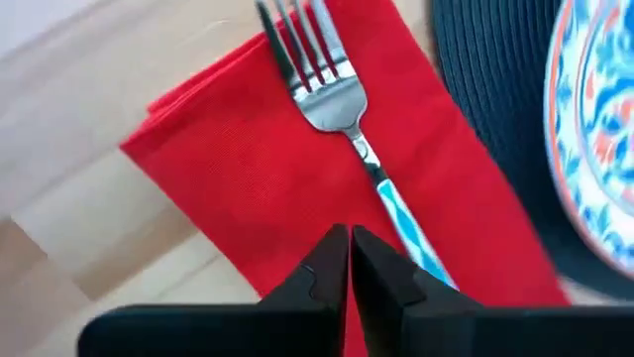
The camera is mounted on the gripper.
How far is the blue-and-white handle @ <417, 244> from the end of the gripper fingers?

around 51 millimetres

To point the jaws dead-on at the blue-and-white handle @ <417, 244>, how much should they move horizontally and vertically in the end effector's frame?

34 millimetres to the right and 21 millimetres down

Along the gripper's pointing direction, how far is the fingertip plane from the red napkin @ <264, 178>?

around 26 millimetres

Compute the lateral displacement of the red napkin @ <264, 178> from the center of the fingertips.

32 millimetres to the left

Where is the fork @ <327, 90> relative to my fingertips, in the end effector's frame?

7 millimetres to the left, 46 millimetres up and 39 millimetres forward

